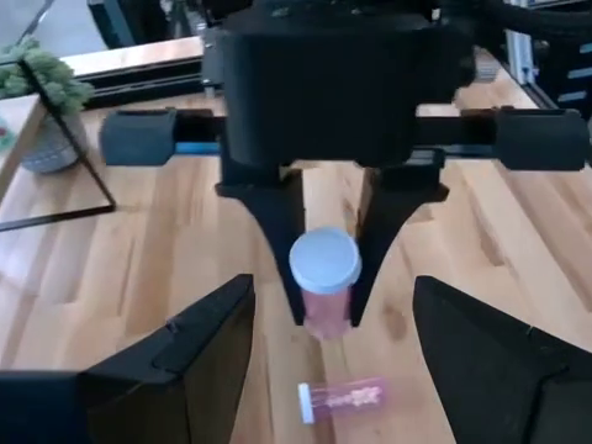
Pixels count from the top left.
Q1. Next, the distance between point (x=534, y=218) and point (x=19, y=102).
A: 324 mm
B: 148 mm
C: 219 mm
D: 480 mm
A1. D

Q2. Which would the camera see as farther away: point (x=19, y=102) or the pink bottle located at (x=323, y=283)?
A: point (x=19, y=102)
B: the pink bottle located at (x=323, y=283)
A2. A

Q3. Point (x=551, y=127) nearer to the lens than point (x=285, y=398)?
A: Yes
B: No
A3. A

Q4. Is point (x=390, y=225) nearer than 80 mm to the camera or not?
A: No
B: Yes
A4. A

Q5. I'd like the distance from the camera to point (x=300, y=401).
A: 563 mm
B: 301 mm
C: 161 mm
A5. B

